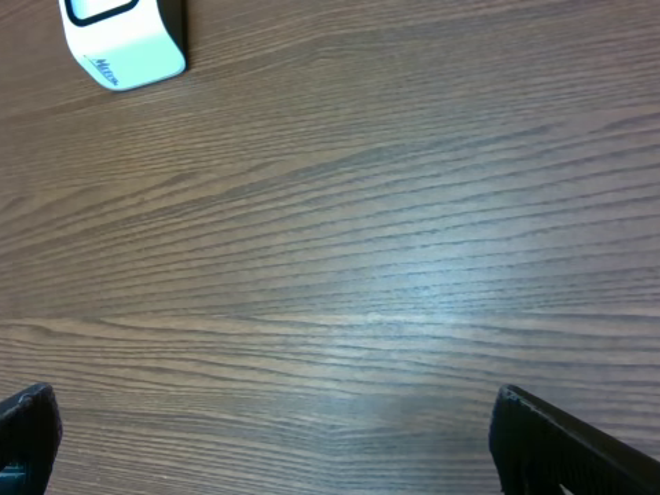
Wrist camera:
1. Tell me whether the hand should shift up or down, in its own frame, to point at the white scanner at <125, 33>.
up
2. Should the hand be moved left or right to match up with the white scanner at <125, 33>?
left
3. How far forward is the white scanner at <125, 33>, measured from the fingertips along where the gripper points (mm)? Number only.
318
